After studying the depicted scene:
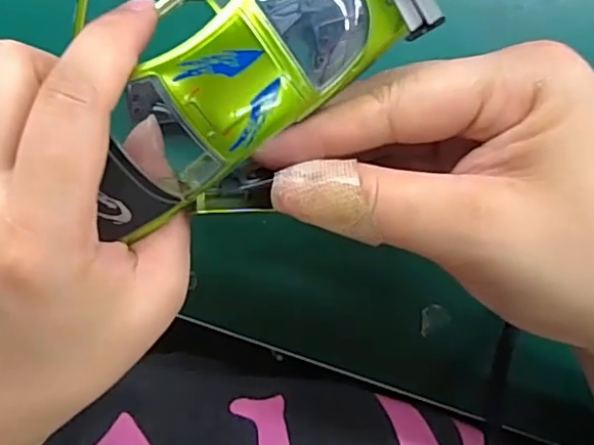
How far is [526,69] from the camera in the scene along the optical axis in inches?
6.40

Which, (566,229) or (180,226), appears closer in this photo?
(566,229)

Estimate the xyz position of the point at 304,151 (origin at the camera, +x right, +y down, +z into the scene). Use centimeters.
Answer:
(0.2, -2.1, 18.0)

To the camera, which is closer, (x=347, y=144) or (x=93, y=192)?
(x=93, y=192)

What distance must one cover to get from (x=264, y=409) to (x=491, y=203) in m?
0.150

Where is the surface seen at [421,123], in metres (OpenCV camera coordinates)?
(0.033, -0.028, 0.171)

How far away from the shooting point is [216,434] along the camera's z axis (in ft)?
0.882

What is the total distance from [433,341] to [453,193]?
121 millimetres

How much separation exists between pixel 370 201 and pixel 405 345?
0.118 metres

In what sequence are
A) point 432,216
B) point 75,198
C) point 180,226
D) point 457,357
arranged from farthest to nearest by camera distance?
point 457,357
point 180,226
point 432,216
point 75,198

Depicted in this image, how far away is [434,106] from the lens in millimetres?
169

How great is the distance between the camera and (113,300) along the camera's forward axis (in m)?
0.164

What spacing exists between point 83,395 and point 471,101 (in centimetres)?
13.8

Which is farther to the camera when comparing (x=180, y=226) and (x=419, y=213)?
(x=180, y=226)

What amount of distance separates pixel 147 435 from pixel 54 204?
161 millimetres

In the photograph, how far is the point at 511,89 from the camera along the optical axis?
0.534ft

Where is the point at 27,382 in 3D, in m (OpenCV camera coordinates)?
(-0.074, 0.043, 0.163)

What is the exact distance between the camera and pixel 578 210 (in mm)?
158

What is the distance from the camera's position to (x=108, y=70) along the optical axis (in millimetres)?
141

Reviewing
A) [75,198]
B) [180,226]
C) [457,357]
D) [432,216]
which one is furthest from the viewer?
[457,357]

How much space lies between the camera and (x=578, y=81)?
0.161 m

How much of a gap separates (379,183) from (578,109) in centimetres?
5.1

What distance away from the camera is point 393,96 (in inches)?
6.72
